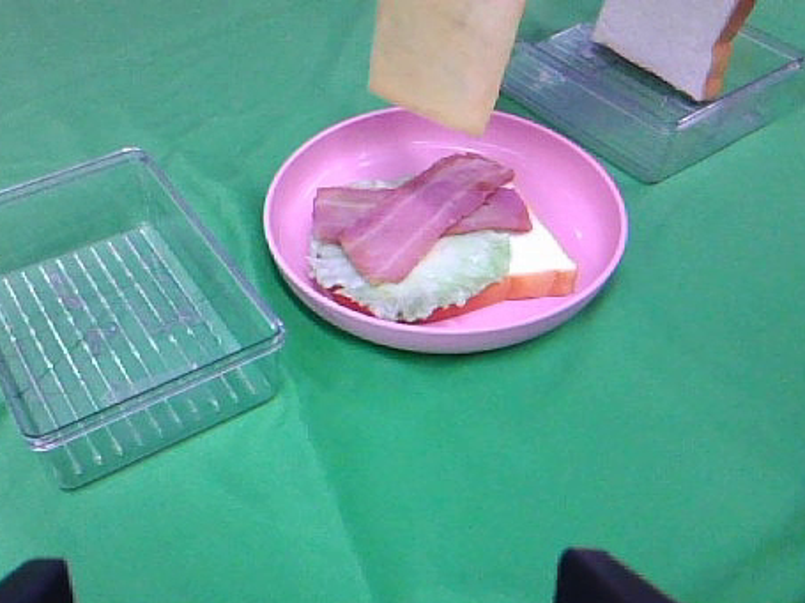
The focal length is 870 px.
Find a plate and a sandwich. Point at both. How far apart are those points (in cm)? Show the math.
Plate: pixel (567, 186), depth ≈ 54.3 cm
Sandwich: pixel (437, 246), depth ≈ 49.7 cm
Difference across the image ≈ 9.7 cm
Depth difference = 54.3 − 49.7 = 4.6 cm
Straight-line distance = √(difference across the image² + depth difference²) = √(9.7² + 4.6²) = 10.7 cm
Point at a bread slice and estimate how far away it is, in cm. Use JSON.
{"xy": [680, 39], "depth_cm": 61.3}
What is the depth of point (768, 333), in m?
0.482
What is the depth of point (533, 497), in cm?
41.7
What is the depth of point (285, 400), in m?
0.461
